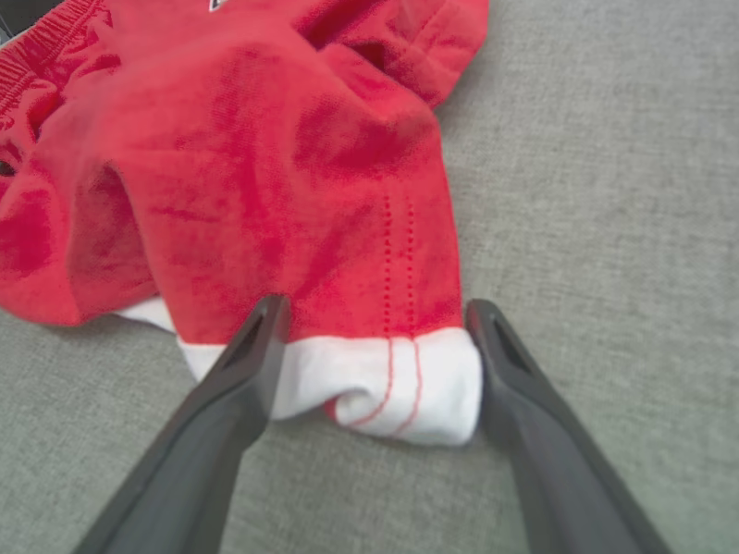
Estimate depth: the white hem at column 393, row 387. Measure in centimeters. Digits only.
8.9
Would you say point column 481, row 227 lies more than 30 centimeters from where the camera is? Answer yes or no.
no
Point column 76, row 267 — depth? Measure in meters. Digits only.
0.126
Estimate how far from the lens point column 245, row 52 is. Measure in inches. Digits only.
4.1
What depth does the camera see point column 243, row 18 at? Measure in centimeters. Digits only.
12.6
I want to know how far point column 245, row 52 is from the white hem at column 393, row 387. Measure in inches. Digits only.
3.2
